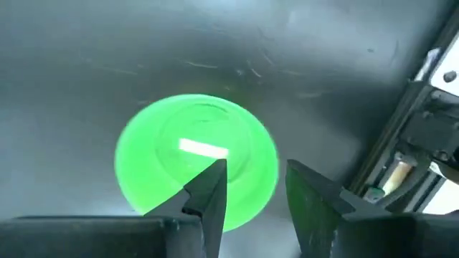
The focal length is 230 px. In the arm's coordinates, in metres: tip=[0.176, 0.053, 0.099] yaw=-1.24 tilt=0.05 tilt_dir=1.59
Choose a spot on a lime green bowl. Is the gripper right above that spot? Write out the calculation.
Lime green bowl: at (193, 129)
Spot straight below the gripper: (247, 114)
Offset right in the image ≈ -0.046 m
Offset up in the image ≈ -0.015 m
Image right, in the arm's axes = (cos(yaw), sin(yaw)) = (cos(-1.24), sin(-1.24)) = (0.325, -0.946)
Image up, in the arm's axes = (-sin(yaw), cos(yaw)) = (0.946, 0.325)
Move = offset right · image right + offset up · image up = -0.046 · (0.325, -0.946) + (-0.015) · (0.946, 0.325) = (-0.029, 0.039) m
Target = tip + move = (0.176, 0.053) + (-0.029, 0.039) = (0.147, 0.092) m
Length of the move = √((-0.029)² + 0.039²) = 0.049 m
Lined up (within 0.02 m)? 0.049 ≥ 0.02, so no
